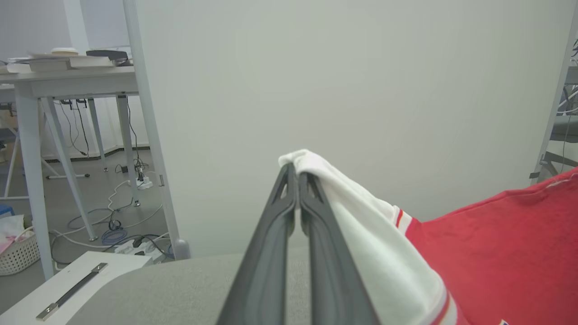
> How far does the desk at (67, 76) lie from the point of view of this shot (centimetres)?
62.1 cm.
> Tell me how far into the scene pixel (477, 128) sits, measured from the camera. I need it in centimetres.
63.4 cm.
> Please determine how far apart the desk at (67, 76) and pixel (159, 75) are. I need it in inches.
13.6 in.
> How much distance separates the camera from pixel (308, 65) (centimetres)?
55.4 cm.
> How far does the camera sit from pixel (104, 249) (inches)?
39.6 in.
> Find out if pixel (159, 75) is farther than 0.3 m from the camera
Yes.
